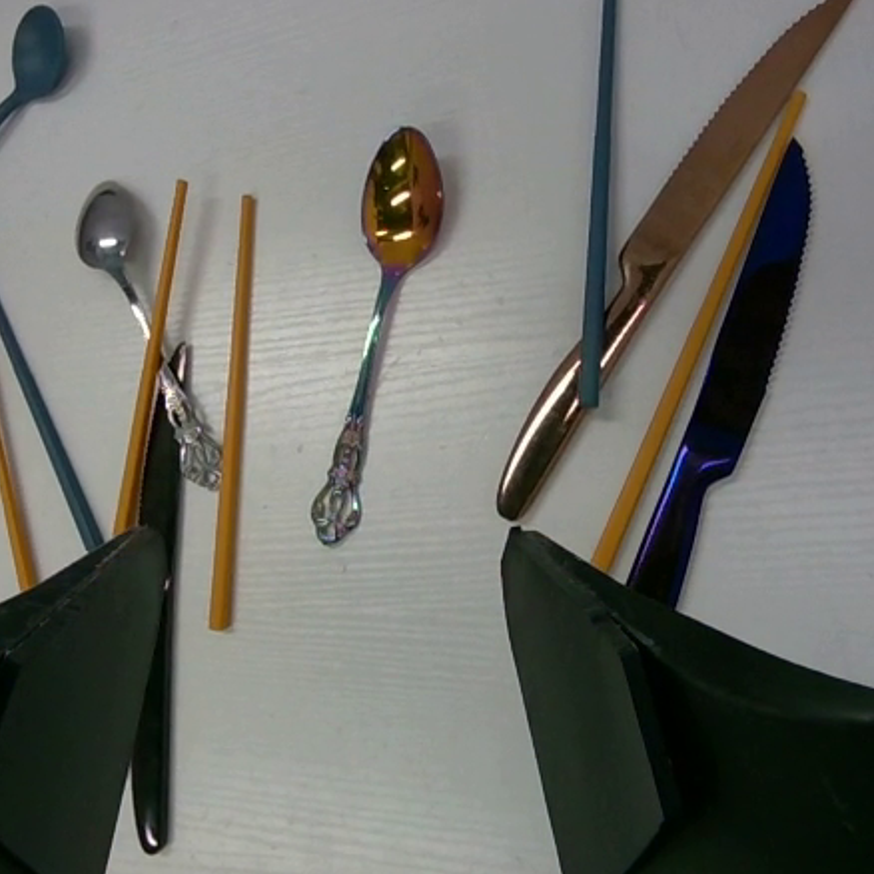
<question>Left of the end effector or right of it, where's the silver spoon @ (110, 230)? Reply in plain English.</question>
<answer>The answer is left.</answer>
<question>Gripper pointing at the copper-gold spoon @ (400, 190) with under 2.3 centimetres of offset from its axis? Return a boolean.</question>
<answer>False</answer>
<question>how far from the teal spoon @ (6, 108) are the gripper tips right now
[cm] Reply in plain English.</question>
<answer>About 35.6 centimetres.</answer>
<question>Is the blue knife @ (735, 390) leftward or rightward of the gripper? Reply in plain English.</question>
<answer>I'm going with right.</answer>
<question>What distance is the copper-gold spoon @ (400, 190) from the camera at, in cm? Reply in plain English.</question>
<answer>It's about 29.6 centimetres away.</answer>
<question>Looking down from my wrist, is the copper knife @ (675, 220) off to my left? Return a boolean.</question>
<answer>False</answer>
